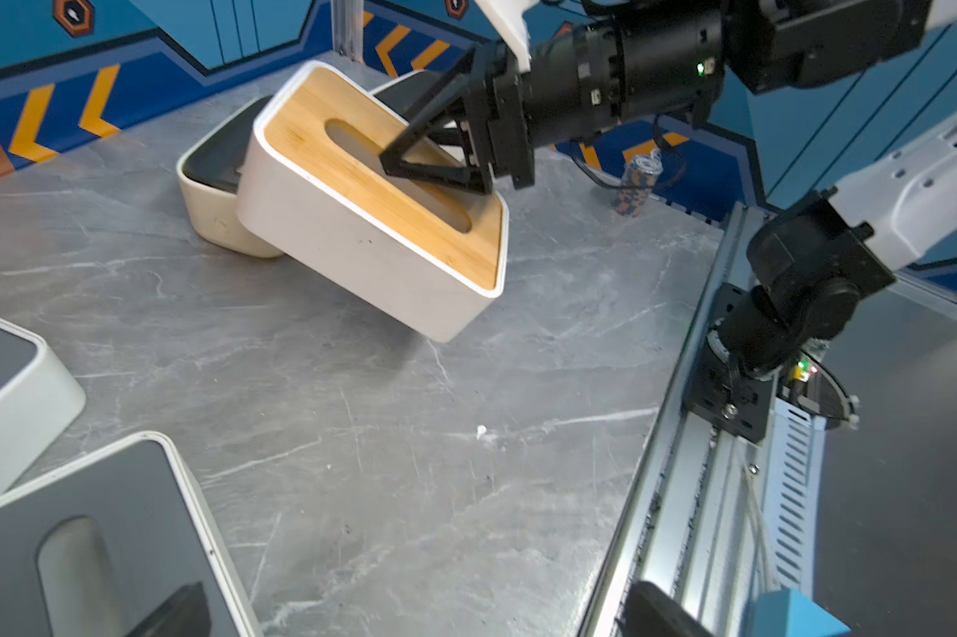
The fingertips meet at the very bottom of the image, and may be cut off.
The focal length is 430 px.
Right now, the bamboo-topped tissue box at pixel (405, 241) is 0.205 m from the gripper tips.
